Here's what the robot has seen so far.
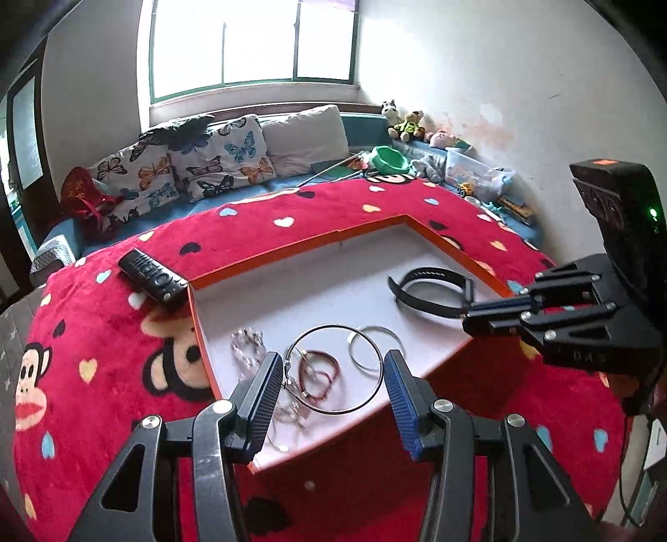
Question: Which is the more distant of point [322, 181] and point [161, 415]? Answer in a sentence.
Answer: I think point [322, 181].

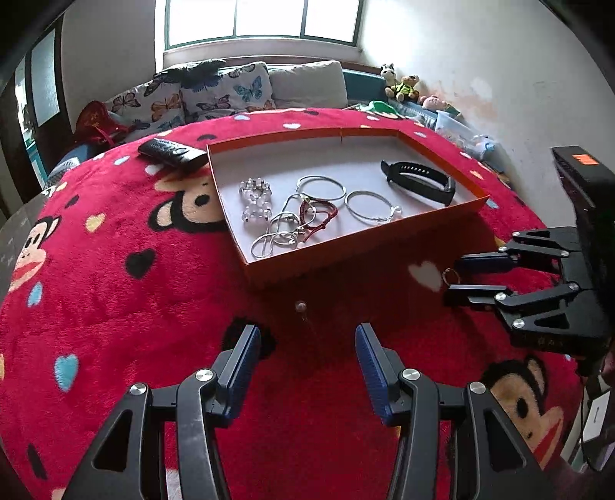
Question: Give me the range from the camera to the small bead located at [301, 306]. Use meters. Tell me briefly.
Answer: Roughly 0.151 m from the viewpoint.

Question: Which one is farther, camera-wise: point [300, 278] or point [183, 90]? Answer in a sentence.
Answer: It's point [183, 90].

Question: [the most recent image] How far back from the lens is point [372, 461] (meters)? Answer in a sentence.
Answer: The camera is 0.093 m from point [372, 461].

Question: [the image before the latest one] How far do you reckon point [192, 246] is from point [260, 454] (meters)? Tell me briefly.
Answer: Close to 0.290 m.

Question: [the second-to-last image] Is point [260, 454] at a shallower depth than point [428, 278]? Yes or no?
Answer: yes

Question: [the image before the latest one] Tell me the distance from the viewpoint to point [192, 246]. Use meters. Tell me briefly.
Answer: 0.322 m, roughly.

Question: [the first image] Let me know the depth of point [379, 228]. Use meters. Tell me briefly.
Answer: Roughly 0.335 m from the viewpoint.

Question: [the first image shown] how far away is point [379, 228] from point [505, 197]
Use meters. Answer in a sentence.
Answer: My estimate is 1.541 m.

